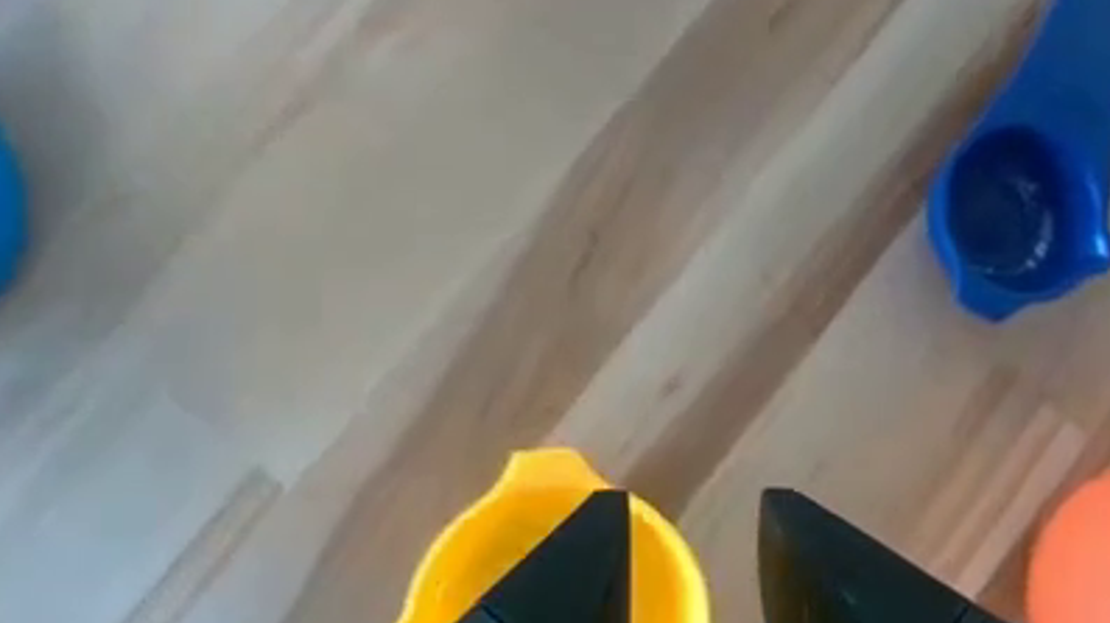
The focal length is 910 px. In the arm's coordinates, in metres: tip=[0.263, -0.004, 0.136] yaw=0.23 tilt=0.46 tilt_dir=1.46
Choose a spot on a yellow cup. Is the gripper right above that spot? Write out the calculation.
Yellow cup: at (543, 484)
Spot straight below the gripper: (573, 489)
Error right in the image ≈ -0.012 m
Error up in the image ≈ 0.003 m
Image right, in the arm's axes = (cos(yaw), sin(yaw)) = (cos(0.23), sin(0.23)) = (0.974, 0.228)
Image up, in the arm's axes = (-sin(yaw), cos(yaw)) = (-0.228, 0.974)
Move = error right · image right + error up · image up = -0.012 · (0.974, 0.228) + 0.003 · (-0.228, 0.974) = (-0.012, 0.000) m
Goal = tip + move = (0.263, -0.004) + (-0.012, 0.000) = (0.251, -0.004) m
Length of the move = √((-0.012)² + 0.000²) = 0.012 m
Lined up (within 0.02 m)? 0.012 < 0.02, so yes
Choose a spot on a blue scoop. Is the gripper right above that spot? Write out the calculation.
Blue scoop: at (1021, 185)
Spot straight below the gripper: (573, 489)
Error right in the image ≈ 0.134 m
Error up in the image ≈ 0.091 m
Image right, in the arm's axes = (cos(yaw), sin(yaw)) = (cos(0.23), sin(0.23)) = (0.974, 0.228)
Image up, in the arm's axes = (-sin(yaw), cos(yaw)) = (-0.228, 0.974)
Move = error right · image right + error up · image up = 0.134 · (0.974, 0.228) + 0.091 · (-0.228, 0.974) = (0.110, 0.119) m
Goal = tip + move = (0.263, -0.004) + (0.110, 0.119) = (0.373, 0.115) m
Length of the move = √(0.110² + 0.119²) = 0.162 m
Lined up (within 0.02 m)? 0.162 ≥ 0.02, so no
